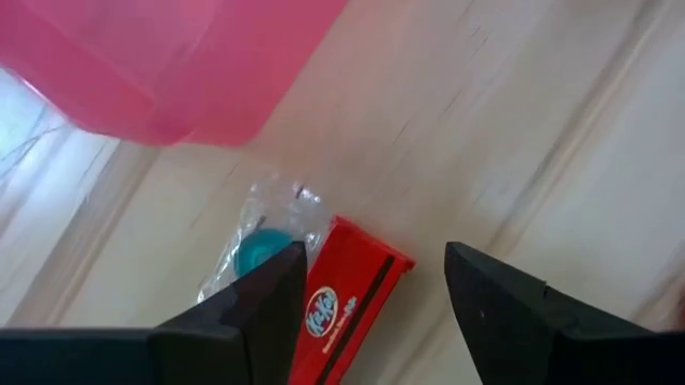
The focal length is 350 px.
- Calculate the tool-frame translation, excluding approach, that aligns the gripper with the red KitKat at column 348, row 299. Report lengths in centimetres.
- You'd move 1 centimeter to the left and 3 centimeters down.
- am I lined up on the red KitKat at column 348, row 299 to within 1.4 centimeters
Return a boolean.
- false
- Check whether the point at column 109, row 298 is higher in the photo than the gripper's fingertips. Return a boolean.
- False.
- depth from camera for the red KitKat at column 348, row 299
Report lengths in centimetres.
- It's roughly 14 centimeters from the lens.
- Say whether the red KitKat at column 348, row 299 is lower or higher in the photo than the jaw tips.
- The red KitKat at column 348, row 299 is lower in the photo.
